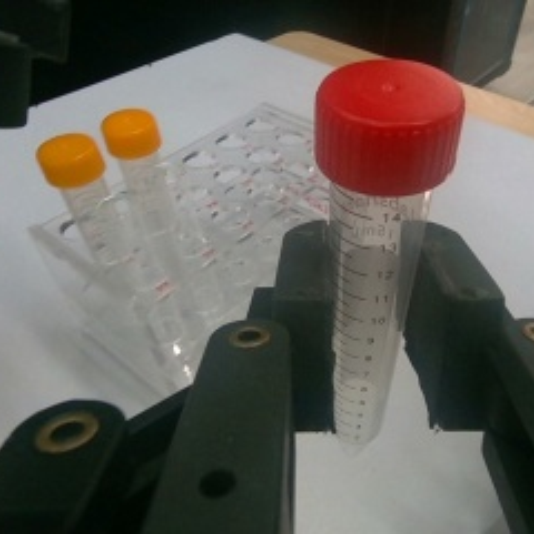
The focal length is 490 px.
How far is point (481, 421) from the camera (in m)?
0.082
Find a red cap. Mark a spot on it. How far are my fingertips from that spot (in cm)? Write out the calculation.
Where the fingertips would meet: at (371, 295), depth ≈ 11.2 cm
Red cap: at (390, 103), depth ≈ 5.9 cm
Ahead = object depth - fingertip depth = 5.9 - 11.2 = -5.3 cm
Right of the fingertips ≈ -0.2 cm
Down from the fingertips ≈ -2.7 cm
Total distance = √(ahead² + right² + down²) = √((-5.3)² + (-0.2)² + (-2.7)²) = 6.0 cm
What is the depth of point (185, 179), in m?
0.249
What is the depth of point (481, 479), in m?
0.211
